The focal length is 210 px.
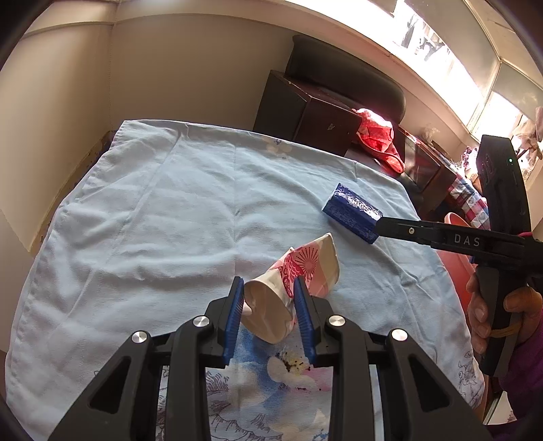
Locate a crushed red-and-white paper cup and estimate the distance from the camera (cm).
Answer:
(288, 288), 12.5 cm

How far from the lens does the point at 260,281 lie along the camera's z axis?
0.382 ft

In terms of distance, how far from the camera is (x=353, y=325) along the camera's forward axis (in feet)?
0.24

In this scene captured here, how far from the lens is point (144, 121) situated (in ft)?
0.81

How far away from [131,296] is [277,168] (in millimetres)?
236

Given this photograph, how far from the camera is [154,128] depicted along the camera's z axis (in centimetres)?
24.9

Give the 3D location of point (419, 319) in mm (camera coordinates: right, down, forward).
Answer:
(171, 101, 177)

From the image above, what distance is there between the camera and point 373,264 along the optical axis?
215mm

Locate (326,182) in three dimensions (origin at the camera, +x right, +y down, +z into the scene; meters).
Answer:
(0.085, -0.071, 0.298)

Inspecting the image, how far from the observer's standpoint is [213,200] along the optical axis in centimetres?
20.8

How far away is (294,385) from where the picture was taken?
114mm

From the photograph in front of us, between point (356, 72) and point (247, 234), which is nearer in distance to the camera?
point (247, 234)

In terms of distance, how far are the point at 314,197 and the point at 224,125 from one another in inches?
44.57

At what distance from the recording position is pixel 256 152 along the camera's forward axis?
0.29 meters

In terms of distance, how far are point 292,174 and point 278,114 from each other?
1.844 feet

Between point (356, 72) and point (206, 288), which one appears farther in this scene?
point (356, 72)

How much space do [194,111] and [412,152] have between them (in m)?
1.23

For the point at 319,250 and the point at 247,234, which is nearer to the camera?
the point at 319,250
